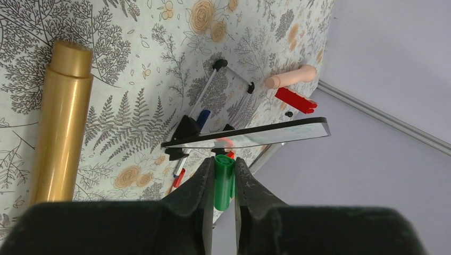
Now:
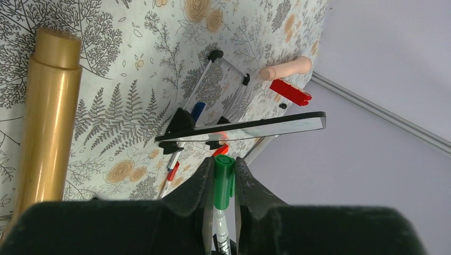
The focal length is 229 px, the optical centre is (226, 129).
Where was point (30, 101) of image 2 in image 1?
[45, 108]
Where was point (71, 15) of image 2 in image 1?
[84, 29]
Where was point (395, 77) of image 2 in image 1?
[402, 84]
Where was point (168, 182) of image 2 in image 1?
[174, 188]
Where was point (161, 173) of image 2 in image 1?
[167, 180]
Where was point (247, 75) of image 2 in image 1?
[251, 83]
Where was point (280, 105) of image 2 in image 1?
[286, 114]
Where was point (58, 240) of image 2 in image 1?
on the gripper
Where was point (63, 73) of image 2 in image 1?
[76, 81]
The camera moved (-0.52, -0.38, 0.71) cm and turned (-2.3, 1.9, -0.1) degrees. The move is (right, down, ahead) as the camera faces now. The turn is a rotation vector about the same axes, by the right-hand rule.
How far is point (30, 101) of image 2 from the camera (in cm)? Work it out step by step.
Same point in image 1: (45, 108)
Lens distortion: small
With the camera's turn undone = (45, 108) rotated by (2.3, -1.9, 0.1) degrees = (31, 98)
Shift in y = 98 − 101 = -3 px, too small to triangulate
Depth ≈ 15.8 cm
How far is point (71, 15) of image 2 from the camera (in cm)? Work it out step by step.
Same point in image 1: (84, 29)
Lens distortion: small
With the camera's turn undone = (84, 29) rotated by (2.3, -1.9, 0.1) degrees = (71, 15)
Shift in x = 71 − 71 = 0 px, too small to triangulate
Depth ≈ 16.6 cm
